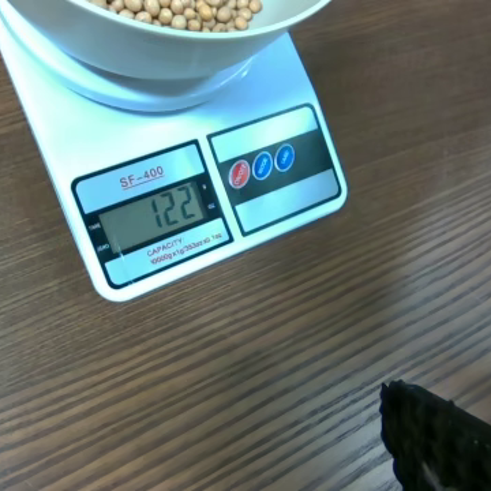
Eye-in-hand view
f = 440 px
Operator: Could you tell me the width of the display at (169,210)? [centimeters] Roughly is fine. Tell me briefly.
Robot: The display at (169,210) measures 2 centimeters across.
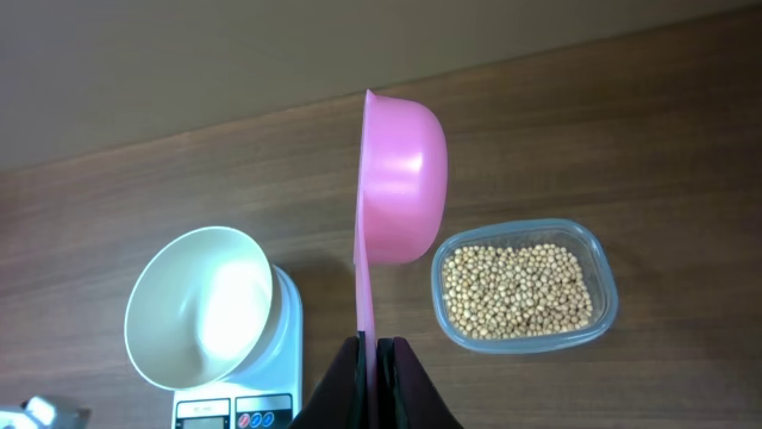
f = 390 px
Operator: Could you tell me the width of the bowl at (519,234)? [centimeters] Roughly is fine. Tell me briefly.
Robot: The bowl at (519,234) measures 16 centimeters across.
